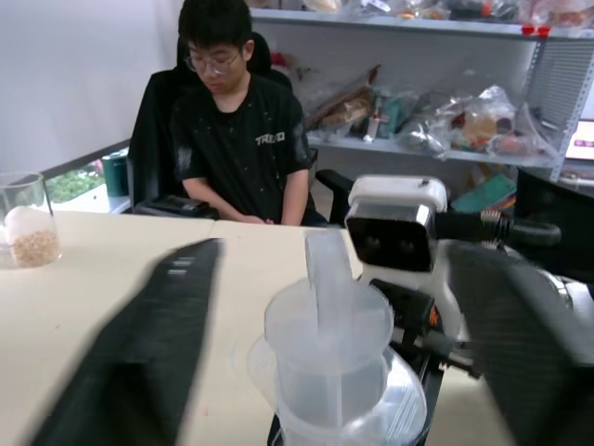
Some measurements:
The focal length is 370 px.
A string stretched from the point at column 564, row 202 to the person at column 236, row 130 would measure 34.0 inches.
The person at column 236, row 130 appears at a camera distance of 41.1 inches.
The z-distance from the camera to the point at column 62, row 250 is 21.2 inches.
Comparing the point at column 137, row 180 and the point at column 529, row 87, the smaller distance from the camera belongs to the point at column 137, row 180.
Between the point at column 427, row 276 and the point at column 564, row 202, the one closer to the camera is the point at column 427, row 276.
The distance from the camera to the point at column 560, row 153 is 56.7 inches.
